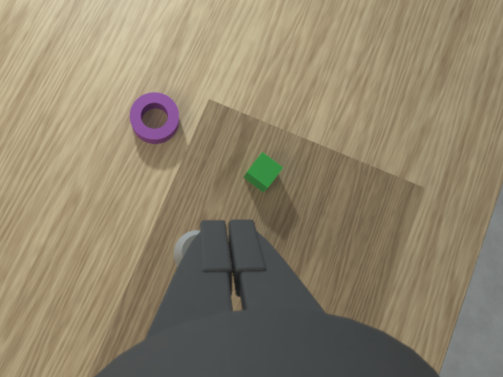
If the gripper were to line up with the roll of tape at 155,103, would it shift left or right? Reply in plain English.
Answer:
To grasp the roll of tape at 155,103, the jaws have to slide left.
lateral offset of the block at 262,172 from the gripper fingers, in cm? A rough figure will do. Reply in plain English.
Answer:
To line the gripper up with the block at 262,172, it needs to move 6cm right.
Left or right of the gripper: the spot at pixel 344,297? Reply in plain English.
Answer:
Relative to my fingers, the spot at pixel 344,297 is on my right.
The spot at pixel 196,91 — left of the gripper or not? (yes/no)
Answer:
yes
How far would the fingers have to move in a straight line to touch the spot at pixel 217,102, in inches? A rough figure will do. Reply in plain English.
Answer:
The Euclidean distance from the gripper fingertips to the spot at pixel 217,102 is 17in.
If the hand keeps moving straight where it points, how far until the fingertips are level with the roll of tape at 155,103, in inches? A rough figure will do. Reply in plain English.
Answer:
Moving straight along its axis, the tool tip reaches the level of the roll of tape at 155,103 after 16in.
